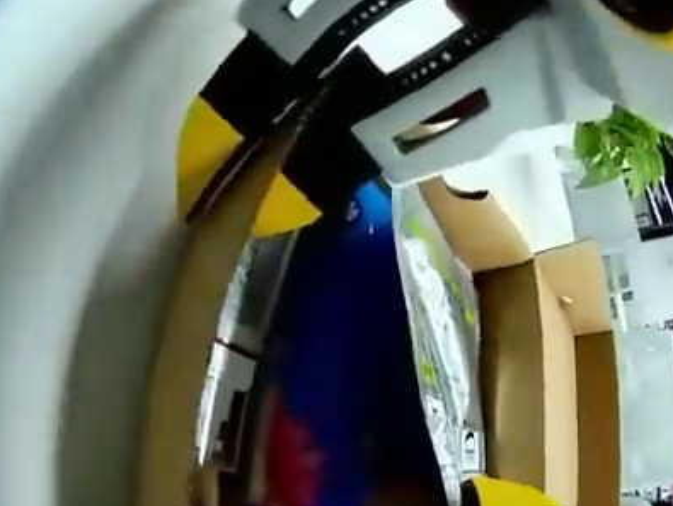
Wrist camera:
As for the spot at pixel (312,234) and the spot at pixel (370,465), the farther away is the spot at pixel (312,234).
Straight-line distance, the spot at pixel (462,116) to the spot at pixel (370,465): 0.10 meters.
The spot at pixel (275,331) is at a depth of 0.13 meters.
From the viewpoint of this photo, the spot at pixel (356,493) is 0.09 meters away.
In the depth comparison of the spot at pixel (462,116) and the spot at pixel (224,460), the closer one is the spot at pixel (462,116).
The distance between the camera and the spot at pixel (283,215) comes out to 0.11 meters.
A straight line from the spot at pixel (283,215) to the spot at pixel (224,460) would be 0.08 meters long.
